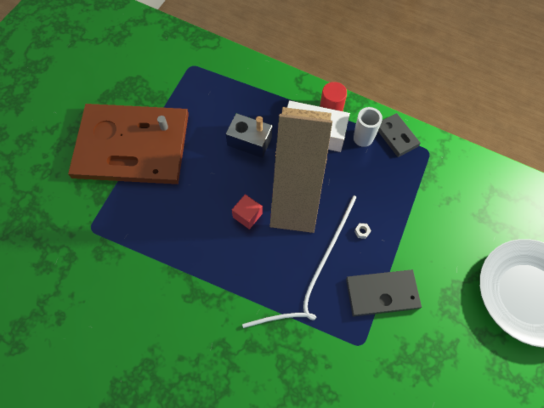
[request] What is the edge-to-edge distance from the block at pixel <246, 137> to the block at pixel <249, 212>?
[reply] around 81 millimetres
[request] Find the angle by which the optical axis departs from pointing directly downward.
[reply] around 24 deg
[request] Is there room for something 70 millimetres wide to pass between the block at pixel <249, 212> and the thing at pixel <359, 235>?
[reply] yes
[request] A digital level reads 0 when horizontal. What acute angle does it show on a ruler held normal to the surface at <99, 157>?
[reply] around 90 deg
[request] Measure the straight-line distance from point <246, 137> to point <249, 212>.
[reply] around 124 millimetres
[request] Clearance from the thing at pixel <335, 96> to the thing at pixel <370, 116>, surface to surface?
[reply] around 35 millimetres
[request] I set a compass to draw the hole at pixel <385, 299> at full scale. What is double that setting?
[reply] around 17 millimetres
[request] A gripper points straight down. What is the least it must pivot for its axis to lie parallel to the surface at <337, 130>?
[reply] around 90 deg
